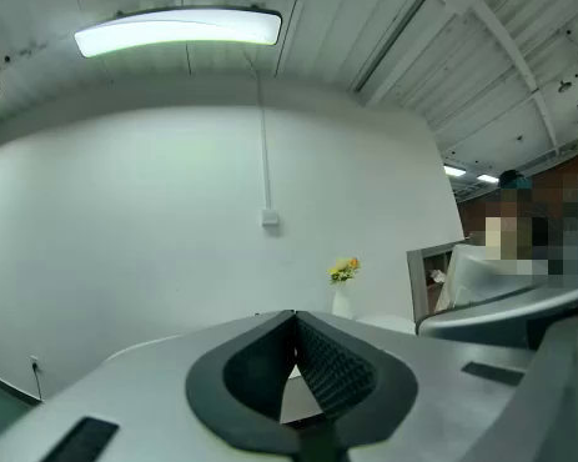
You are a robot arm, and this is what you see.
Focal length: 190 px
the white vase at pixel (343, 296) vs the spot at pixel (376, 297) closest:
white vase at pixel (343, 296)
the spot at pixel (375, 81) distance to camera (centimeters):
135.8
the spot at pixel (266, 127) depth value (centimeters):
118.5
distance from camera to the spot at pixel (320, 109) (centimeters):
133.8
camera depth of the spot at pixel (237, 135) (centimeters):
112.5
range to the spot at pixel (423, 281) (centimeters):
113.1
